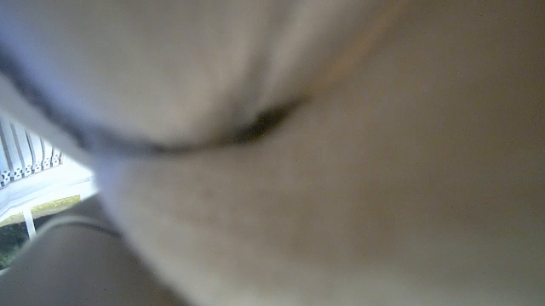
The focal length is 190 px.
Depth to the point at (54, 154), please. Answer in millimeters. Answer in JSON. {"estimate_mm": 366}
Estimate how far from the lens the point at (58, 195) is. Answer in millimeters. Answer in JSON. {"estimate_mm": 449}
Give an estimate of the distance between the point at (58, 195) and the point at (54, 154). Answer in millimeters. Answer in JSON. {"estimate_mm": 148}
